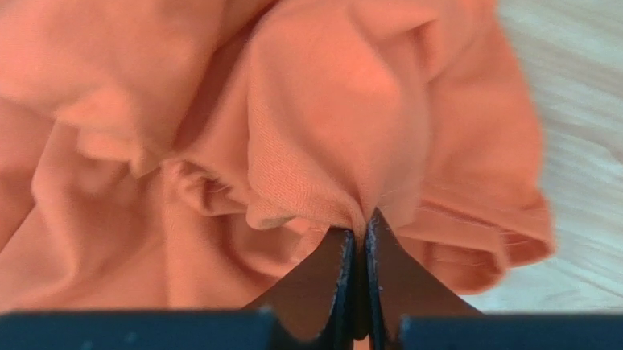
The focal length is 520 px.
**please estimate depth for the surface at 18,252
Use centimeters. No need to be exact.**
18

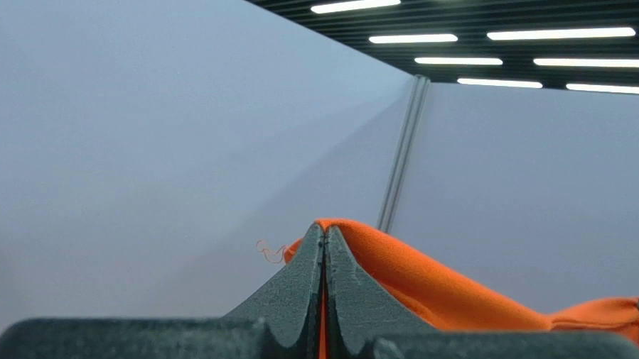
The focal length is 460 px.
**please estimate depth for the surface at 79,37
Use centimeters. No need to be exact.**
75

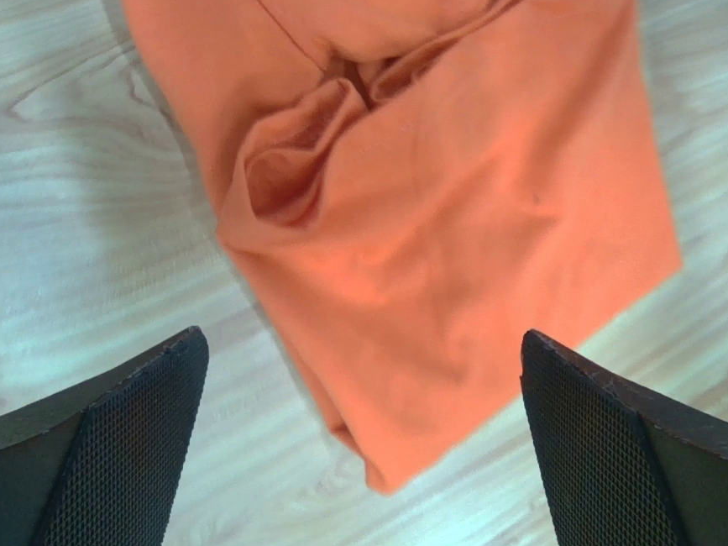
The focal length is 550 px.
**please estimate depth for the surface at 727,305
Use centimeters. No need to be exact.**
36

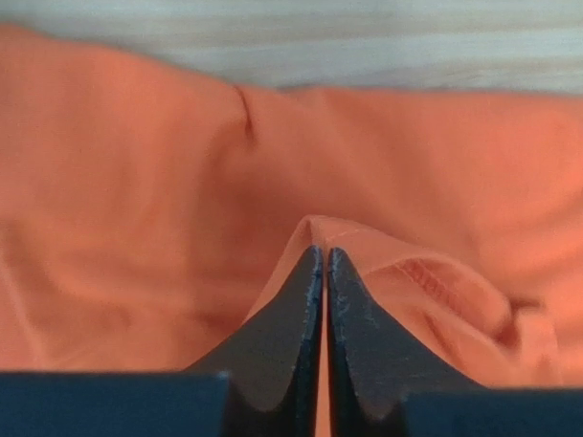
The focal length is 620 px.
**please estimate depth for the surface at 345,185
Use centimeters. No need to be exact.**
22

